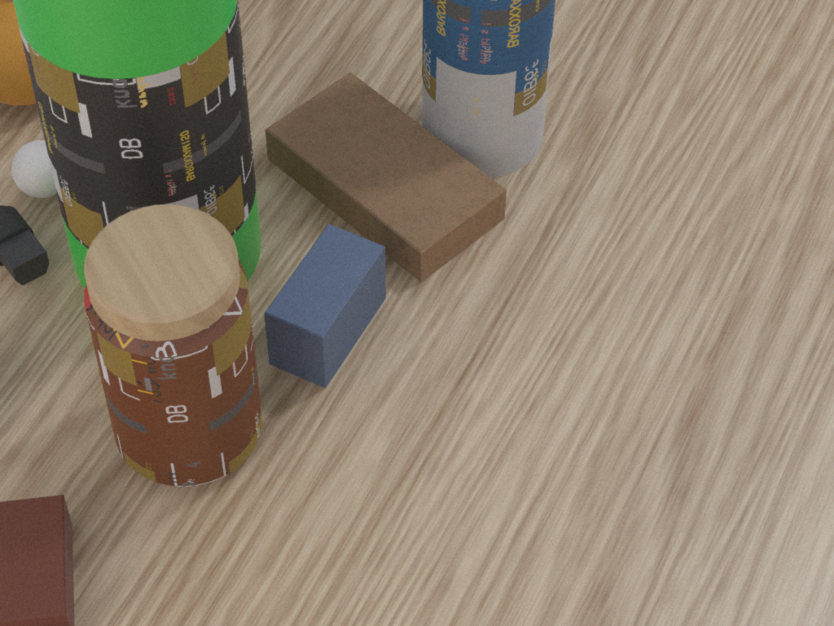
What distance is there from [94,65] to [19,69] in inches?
7.25

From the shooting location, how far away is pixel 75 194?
0.772 meters

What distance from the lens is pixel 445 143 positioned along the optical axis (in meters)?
0.870

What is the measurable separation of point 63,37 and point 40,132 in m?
0.213

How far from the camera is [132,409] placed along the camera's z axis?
0.727 m

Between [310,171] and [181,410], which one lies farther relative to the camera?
[310,171]

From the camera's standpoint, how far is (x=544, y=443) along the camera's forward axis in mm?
787

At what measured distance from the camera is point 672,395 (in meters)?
0.803

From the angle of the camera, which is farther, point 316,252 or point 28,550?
point 316,252

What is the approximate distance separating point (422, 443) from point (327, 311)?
7.0 cm

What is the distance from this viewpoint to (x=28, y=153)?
2.795 ft

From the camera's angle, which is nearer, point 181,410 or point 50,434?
point 181,410

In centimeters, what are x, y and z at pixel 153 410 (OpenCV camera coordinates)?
(-10.4, 3.9, 72.2)

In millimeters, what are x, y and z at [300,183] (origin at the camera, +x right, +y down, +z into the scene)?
(-56, -62, 875)

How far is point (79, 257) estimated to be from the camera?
81.5 cm

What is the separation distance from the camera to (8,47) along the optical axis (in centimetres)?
86.5

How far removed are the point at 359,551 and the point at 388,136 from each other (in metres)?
0.214
